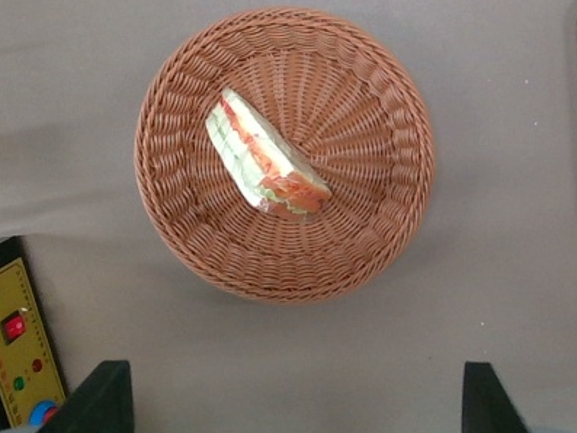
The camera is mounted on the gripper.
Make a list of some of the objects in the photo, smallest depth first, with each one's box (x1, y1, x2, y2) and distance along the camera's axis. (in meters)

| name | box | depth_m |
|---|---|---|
| packaged bread | [205, 89, 331, 219] | 0.487 |
| brown wicker basket | [135, 7, 435, 304] | 0.577 |

